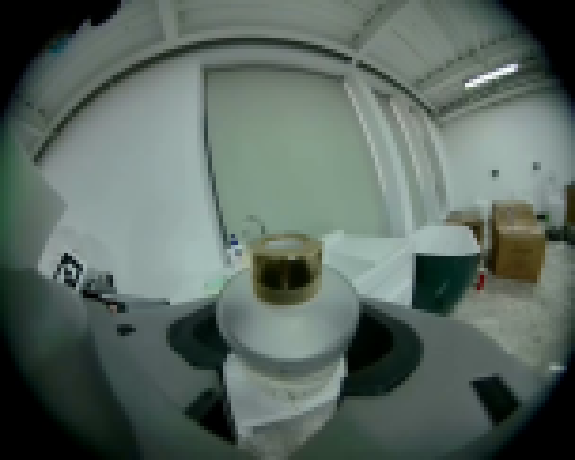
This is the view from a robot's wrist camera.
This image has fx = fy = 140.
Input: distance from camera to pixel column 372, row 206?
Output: 120.6 centimetres
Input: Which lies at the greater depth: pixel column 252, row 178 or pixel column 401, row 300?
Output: Pixel column 252, row 178
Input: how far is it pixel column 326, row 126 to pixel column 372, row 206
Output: 88.1 centimetres
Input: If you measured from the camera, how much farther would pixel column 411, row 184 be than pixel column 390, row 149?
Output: 30.3 centimetres
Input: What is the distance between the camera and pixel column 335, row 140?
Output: 108.8 centimetres
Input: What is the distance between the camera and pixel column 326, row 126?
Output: 106.3 centimetres
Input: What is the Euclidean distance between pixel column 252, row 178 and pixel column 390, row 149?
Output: 139.6 centimetres
